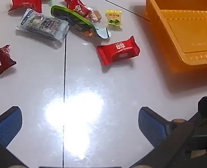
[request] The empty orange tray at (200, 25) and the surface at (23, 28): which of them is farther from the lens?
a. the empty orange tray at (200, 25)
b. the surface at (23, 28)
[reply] a
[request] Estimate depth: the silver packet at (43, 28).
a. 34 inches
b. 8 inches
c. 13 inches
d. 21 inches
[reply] c
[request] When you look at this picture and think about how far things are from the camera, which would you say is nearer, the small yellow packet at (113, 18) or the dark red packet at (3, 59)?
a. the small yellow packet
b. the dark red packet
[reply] b
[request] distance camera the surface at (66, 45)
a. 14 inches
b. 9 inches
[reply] a
